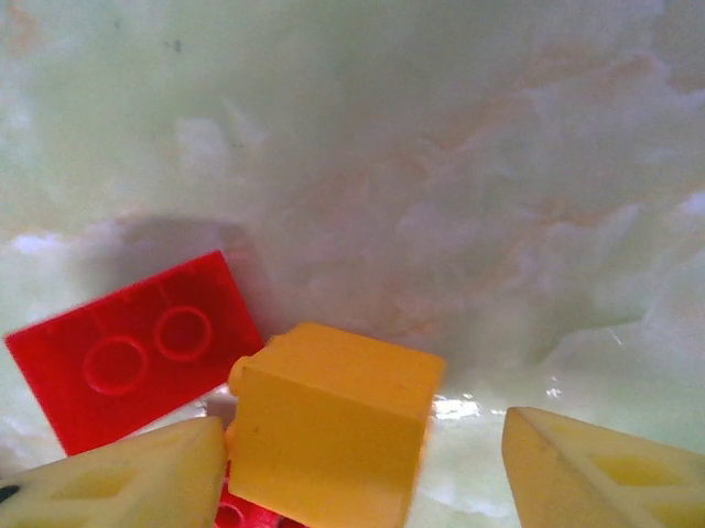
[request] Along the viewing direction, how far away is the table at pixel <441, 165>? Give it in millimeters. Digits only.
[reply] 104
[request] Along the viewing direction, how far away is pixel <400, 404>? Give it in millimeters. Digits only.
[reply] 84
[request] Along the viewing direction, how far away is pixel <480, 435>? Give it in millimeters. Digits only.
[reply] 117
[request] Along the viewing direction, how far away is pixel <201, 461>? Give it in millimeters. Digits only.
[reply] 80
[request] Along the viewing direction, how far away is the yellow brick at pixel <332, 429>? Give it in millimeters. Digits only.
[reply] 83
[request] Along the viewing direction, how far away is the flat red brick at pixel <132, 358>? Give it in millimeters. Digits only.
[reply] 100
